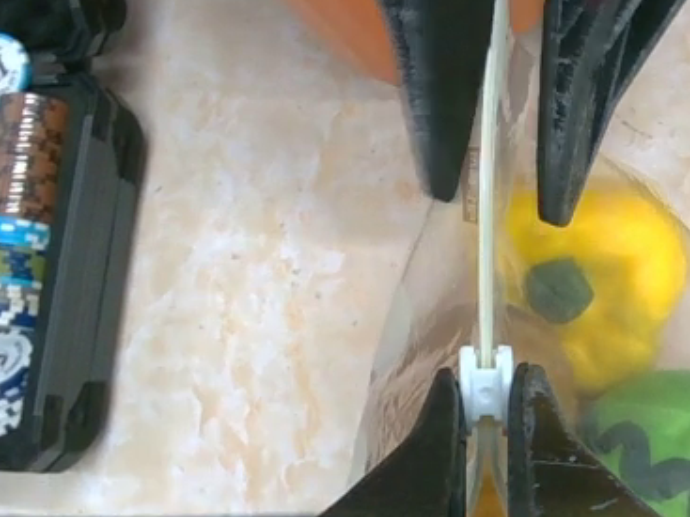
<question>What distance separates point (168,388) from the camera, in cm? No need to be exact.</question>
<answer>46 cm</answer>
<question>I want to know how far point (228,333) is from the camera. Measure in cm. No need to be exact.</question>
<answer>45 cm</answer>
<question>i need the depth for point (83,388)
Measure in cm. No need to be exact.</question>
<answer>45 cm</answer>
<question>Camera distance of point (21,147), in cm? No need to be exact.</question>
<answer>45 cm</answer>
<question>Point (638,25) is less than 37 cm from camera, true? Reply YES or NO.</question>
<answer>YES</answer>
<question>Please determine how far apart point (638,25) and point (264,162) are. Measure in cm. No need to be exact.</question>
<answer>32 cm</answer>
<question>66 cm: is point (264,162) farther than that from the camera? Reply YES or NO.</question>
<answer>NO</answer>
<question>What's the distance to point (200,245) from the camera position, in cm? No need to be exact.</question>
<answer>47 cm</answer>
